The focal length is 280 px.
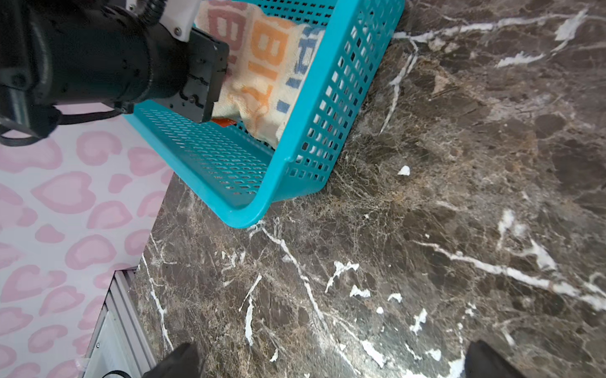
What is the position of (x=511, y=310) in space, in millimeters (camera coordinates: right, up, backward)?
(142, -78, -173)

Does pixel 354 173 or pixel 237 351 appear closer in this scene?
pixel 354 173

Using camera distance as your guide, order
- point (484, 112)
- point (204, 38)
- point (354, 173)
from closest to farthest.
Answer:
1. point (484, 112)
2. point (204, 38)
3. point (354, 173)

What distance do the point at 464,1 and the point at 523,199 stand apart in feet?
0.53

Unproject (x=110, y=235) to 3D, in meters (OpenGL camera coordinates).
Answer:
(-0.357, -0.084, -0.560)

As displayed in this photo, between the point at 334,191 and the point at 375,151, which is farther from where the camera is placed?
the point at 334,191

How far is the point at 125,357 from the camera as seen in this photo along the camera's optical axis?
51.0 cm

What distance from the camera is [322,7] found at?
1.090ft

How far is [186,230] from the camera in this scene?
45.2cm

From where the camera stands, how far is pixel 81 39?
172mm

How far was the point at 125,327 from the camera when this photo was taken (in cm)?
53.4

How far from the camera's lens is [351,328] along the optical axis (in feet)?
0.81

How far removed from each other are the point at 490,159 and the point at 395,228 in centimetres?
8.9

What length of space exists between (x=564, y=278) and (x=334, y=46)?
199mm

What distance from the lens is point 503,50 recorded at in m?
0.20

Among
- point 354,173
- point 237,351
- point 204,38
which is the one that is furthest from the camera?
point 237,351

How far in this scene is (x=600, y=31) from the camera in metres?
0.17

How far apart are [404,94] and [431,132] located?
0.145 feet

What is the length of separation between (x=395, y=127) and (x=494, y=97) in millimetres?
79

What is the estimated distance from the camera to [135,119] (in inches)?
14.02

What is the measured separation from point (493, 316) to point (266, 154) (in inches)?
10.77

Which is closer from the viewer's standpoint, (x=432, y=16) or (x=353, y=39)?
(x=353, y=39)

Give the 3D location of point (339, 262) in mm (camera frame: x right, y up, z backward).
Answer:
(37, -68, -267)
